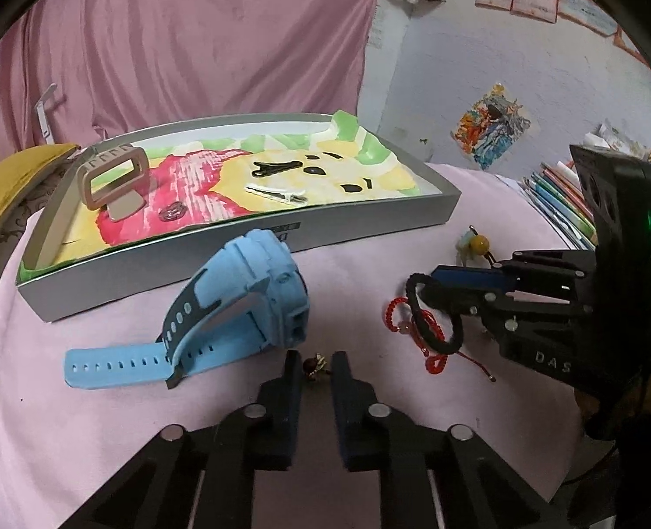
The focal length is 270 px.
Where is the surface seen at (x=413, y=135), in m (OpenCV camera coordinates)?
(0.457, -0.674, 1.236)

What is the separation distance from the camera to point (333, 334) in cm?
13.8

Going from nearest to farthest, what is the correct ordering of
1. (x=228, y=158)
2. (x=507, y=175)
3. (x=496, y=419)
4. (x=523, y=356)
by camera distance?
(x=523, y=356), (x=496, y=419), (x=228, y=158), (x=507, y=175)

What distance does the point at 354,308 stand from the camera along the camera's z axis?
15.4 cm

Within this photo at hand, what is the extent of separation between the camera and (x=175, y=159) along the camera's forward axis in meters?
0.251

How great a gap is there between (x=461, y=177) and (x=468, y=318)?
11.78 inches

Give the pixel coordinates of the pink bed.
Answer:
(100, 424)

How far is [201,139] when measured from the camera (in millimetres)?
293

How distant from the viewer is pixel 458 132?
38.82 inches

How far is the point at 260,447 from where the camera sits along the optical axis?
60 mm

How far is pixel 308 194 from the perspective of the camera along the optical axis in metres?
0.225

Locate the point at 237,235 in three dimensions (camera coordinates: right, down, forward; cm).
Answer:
(-4.6, -1.6, 13.6)

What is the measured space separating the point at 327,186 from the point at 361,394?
0.649ft

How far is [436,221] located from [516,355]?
16.1 cm

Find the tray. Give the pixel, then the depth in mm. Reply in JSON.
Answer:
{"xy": [363, 225], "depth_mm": 186}

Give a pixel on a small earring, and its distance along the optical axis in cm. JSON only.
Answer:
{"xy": [317, 366], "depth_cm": 11.8}

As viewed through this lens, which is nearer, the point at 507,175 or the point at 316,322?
the point at 316,322

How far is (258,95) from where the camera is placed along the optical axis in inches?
41.32

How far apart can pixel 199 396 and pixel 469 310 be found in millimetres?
150

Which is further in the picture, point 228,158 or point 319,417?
point 228,158
